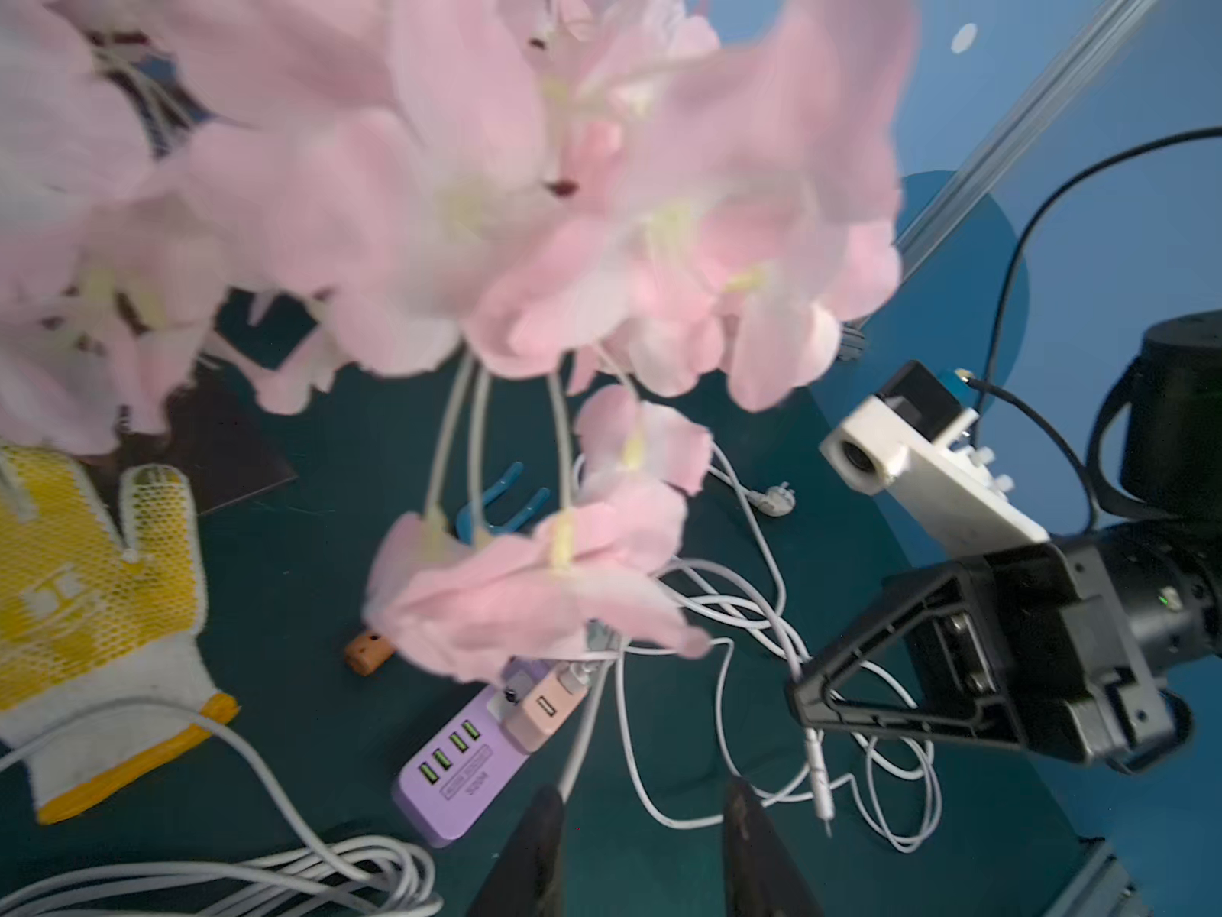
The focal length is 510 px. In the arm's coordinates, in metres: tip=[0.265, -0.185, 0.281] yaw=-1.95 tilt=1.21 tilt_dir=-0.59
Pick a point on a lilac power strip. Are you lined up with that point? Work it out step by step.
Lilac power strip: pixel (467, 762)
Where the gripper would land if lowered straight down: (412, 892)
Offset right in the picture ≈ 0.013 m
Offset up in the picture ≈ 0.057 m
Picture right, in the arm's axes = (cos(yaw), sin(yaw)) = (cos(-1.95), sin(-1.95)) = (-0.370, -0.929)
Picture up, in the arm's axes = (-sin(yaw), cos(yaw)) = (0.929, -0.370)
Move = offset right × picture right + offset up × picture up = 0.013 × (-0.370, -0.929) + 0.057 × (0.929, -0.370) = (0.048, -0.033) m
Goal = tip + move = (0.265, -0.185) + (0.048, -0.033) = (0.313, -0.218) m
Length of the move = √(0.048² + (-0.033)²) = 0.058 m
Lined up (within 0.02 m)? 0.058 ≥ 0.02, so no
